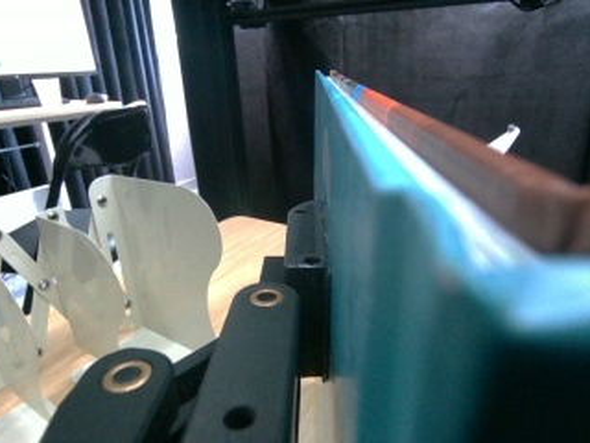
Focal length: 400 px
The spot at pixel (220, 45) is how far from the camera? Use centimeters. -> Roughly 146 cm from the viewpoint.
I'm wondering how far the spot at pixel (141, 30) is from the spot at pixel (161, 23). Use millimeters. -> It's about 164 mm.
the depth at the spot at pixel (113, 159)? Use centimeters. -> The camera is 105 cm from the spot at pixel (113, 159).
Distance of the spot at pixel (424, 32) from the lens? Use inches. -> Around 46 in.
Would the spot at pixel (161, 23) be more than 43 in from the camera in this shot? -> yes
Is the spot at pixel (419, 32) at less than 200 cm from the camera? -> yes
